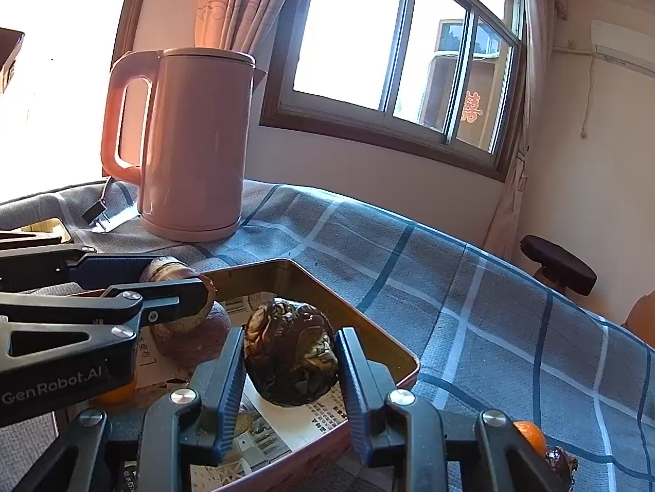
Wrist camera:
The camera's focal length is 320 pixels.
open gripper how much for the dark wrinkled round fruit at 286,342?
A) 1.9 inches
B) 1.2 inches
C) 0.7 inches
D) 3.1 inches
B
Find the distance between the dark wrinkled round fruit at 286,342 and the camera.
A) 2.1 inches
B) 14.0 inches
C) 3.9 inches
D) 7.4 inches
C
